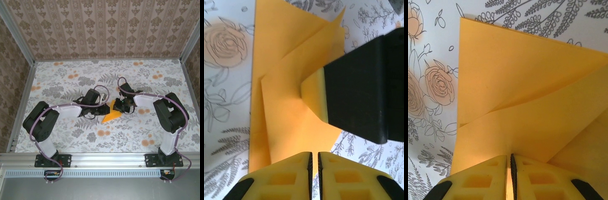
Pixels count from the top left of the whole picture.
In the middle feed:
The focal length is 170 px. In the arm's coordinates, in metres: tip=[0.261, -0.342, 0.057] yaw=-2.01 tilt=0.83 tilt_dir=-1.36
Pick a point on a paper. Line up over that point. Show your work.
Paper: pixel (285, 102)
Going straight down, the gripper lands at: (279, 144)
Error right in the image ~ 0.005 m
Error up in the image ~ 0.031 m
Image right, in the arm's axes = (cos(yaw), sin(yaw)) = (cos(-2.01), sin(-2.01)) = (-0.425, -0.905)
Image up, in the arm's axes = (-sin(yaw), cos(yaw)) = (0.905, -0.425)
Move = error right * image right + error up * image up = 0.005 * (-0.425, -0.905) + 0.031 * (0.905, -0.425) = (0.026, -0.018) m
Goal = tip + move = (0.261, -0.342) + (0.026, -0.018) = (0.287, -0.360) m
Distance to move = sqrt(0.026**2 + (-0.018)**2) = 0.032 m
Lined up before the move (within 0.02 m)? 0.032 >= 0.02, so no
